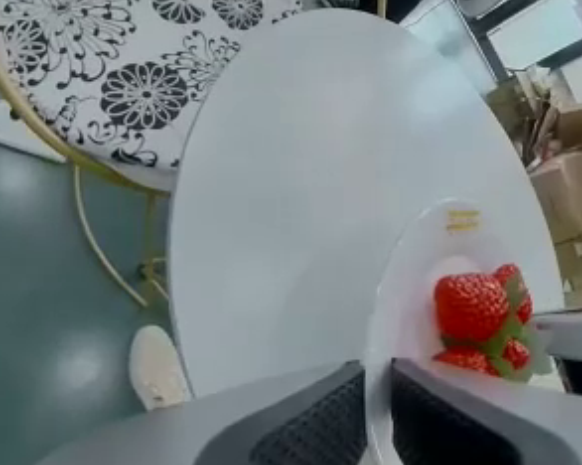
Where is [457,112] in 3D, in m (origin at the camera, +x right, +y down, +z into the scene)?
(0.180, -0.137, 0.283)

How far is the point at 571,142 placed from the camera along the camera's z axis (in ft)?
5.97

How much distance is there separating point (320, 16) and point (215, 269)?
0.20 meters

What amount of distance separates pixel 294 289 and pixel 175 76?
29.7cm

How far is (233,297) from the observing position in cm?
12.0

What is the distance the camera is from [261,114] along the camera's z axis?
0.495 feet

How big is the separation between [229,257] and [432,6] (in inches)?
145.17

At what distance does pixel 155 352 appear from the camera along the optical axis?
660 millimetres

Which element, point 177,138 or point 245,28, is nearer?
point 177,138

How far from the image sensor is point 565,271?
5.633ft

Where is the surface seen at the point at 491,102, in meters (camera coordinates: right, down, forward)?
(1.914, -1.310, 2.351)

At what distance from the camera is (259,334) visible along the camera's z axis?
12.1 cm

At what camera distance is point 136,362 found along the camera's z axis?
2.098 ft

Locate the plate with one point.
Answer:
[426, 309]

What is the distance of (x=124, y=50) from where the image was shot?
280 millimetres

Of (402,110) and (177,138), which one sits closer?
(402,110)

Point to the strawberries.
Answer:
(475, 309)

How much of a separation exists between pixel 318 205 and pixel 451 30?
3.73 m

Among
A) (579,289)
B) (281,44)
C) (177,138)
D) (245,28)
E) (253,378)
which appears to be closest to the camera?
(253,378)
